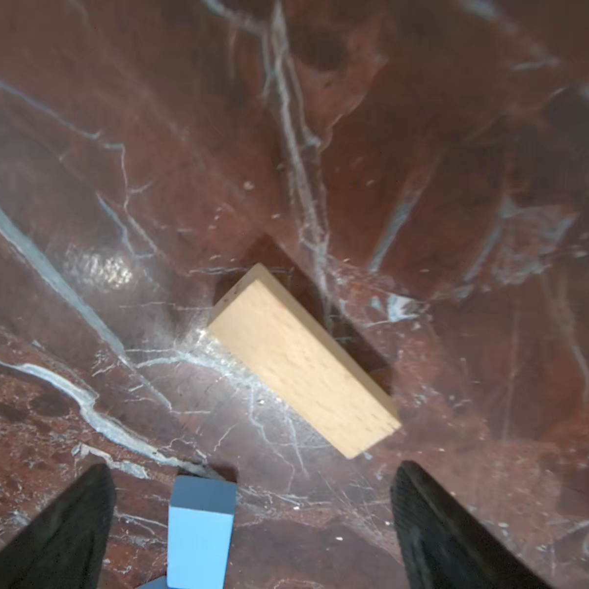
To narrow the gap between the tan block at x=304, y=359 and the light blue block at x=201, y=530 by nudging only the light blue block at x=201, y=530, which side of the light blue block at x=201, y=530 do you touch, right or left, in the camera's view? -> Left
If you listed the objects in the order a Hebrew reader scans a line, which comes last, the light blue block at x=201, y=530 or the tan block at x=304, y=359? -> The light blue block
